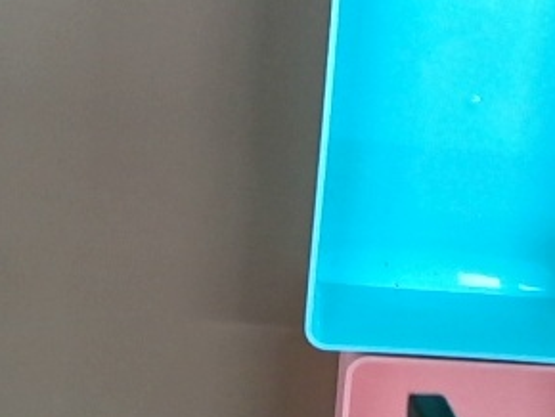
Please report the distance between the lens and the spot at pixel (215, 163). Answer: 22.3 inches.
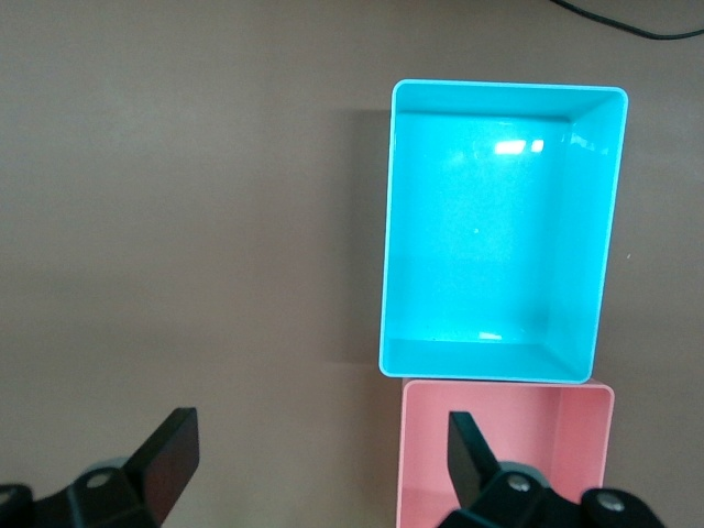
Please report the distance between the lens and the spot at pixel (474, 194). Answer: 21.6 inches.
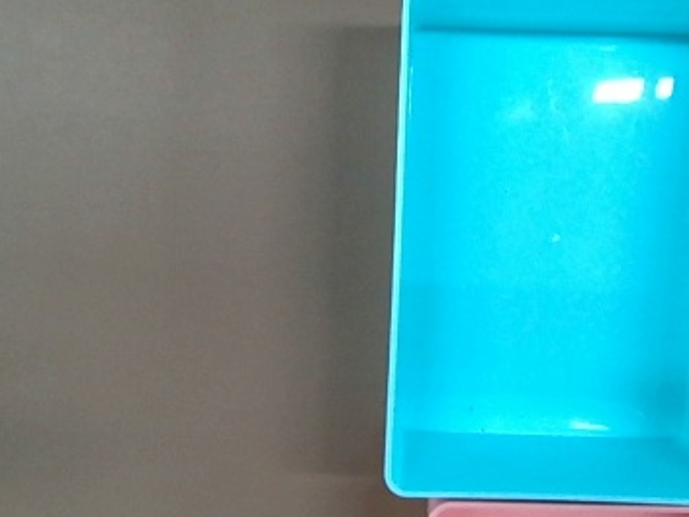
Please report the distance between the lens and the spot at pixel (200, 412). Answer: 22.8 inches.
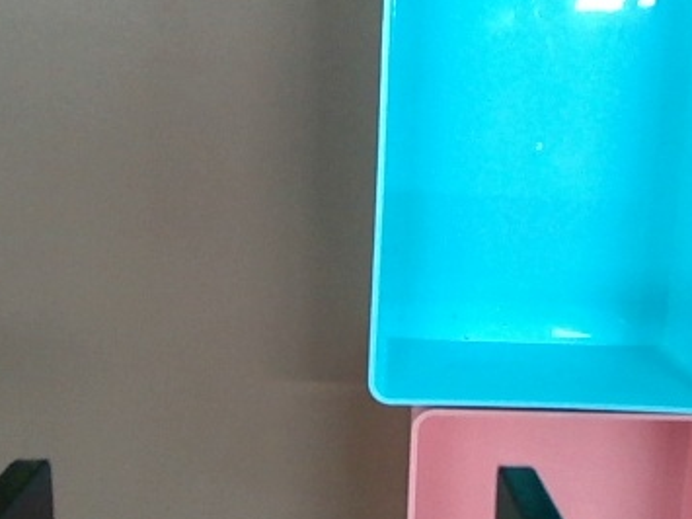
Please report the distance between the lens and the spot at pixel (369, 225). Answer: 22.5 inches.
